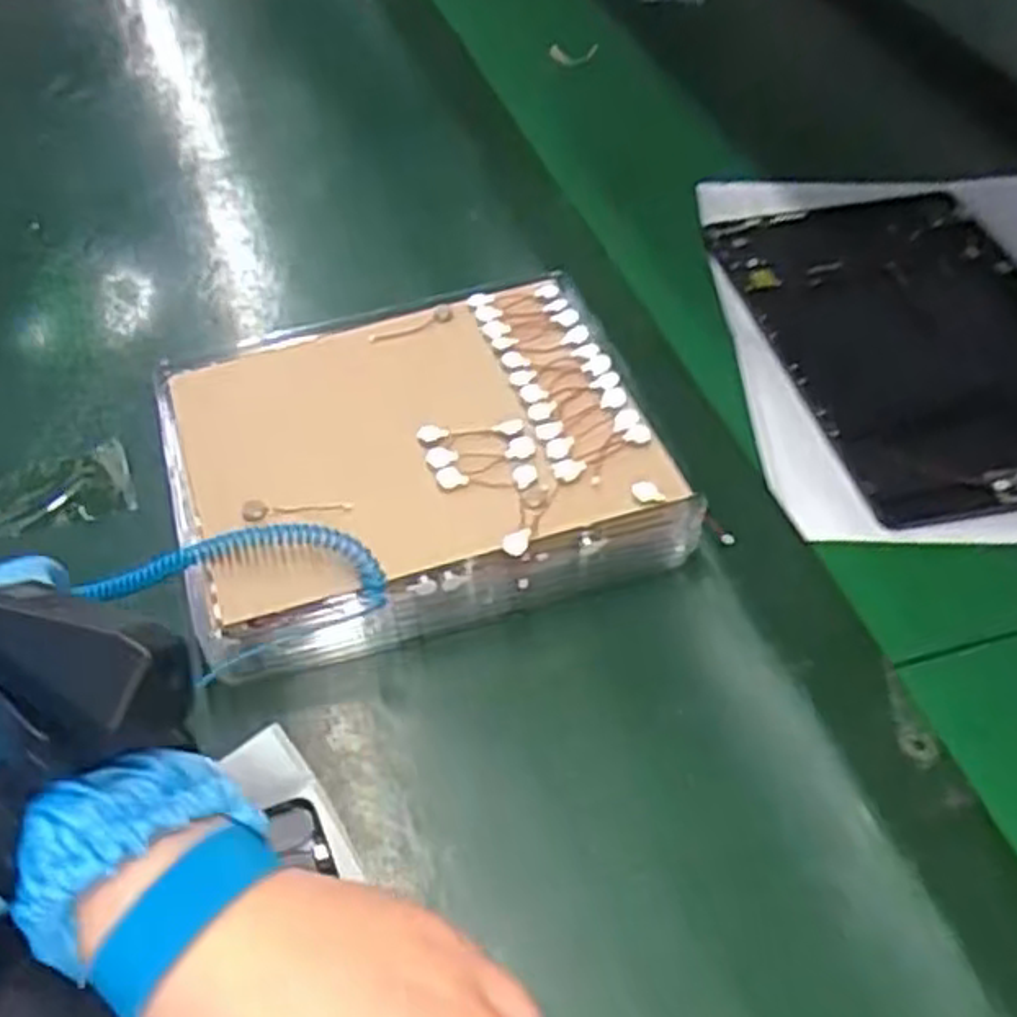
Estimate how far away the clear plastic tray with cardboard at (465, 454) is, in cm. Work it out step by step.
Edges: (193, 636), (704, 495)
Actual size ≈ 24.8 cm
Size in the image = √((704 − 193)² + (636 − 495)²) = 530 px
Focal length ≈ 1010 px
Depth = focal length × actual size / size in the image = 1010 × 24.8 / 530 = 47.3 cm
